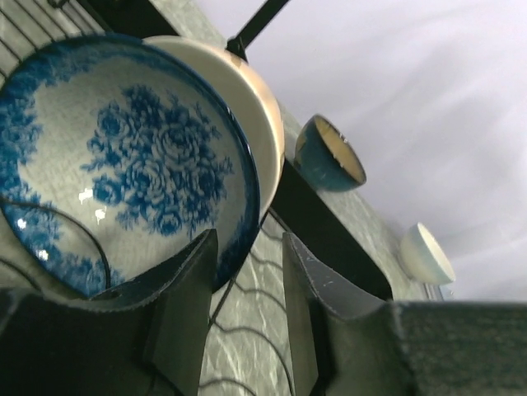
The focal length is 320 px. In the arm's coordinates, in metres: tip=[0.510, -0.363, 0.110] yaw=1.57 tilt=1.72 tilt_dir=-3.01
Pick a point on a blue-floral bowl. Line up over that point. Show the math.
Blue-floral bowl: at (118, 139)
Going straight down, the gripper lands at: (249, 238)
Offset right in the image ≈ -0.069 m
Offset up in the image ≈ 0.041 m
Image right, in the arm's axes = (cos(yaw), sin(yaw)) = (cos(1.57), sin(1.57)) = (0.001, 1.000)
Image up, in the arm's axes = (-sin(yaw), cos(yaw)) = (-1.000, 0.001)
Move = offset right × image right + offset up × image up = -0.069 × (0.001, 1.000) + 0.041 × (-1.000, 0.001) = (-0.041, -0.069) m
Goal = tip + move = (0.510, -0.363) + (-0.041, -0.069) = (0.469, -0.432) m
Length of the move = √((-0.041)² + (-0.069)²) = 0.080 m
Lined up before the move (within 0.02 m)? 0.080 ≥ 0.02, so no
